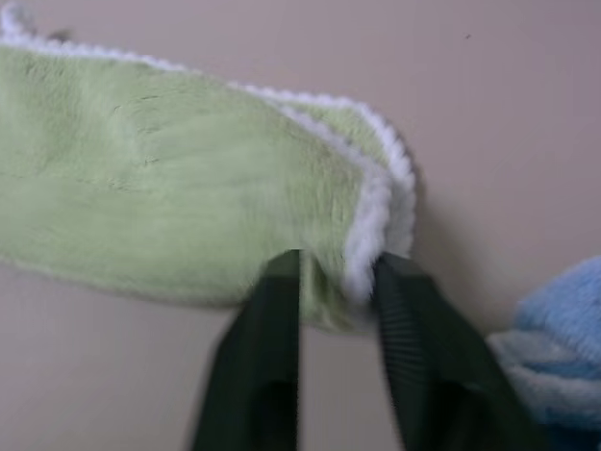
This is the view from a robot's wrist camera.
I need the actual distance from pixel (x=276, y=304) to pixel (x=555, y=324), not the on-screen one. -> Roughly 0.08 m
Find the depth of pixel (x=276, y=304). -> Roughly 0.07 m
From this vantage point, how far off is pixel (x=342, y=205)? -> Roughly 0.10 m
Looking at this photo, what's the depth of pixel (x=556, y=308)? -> Roughly 0.11 m
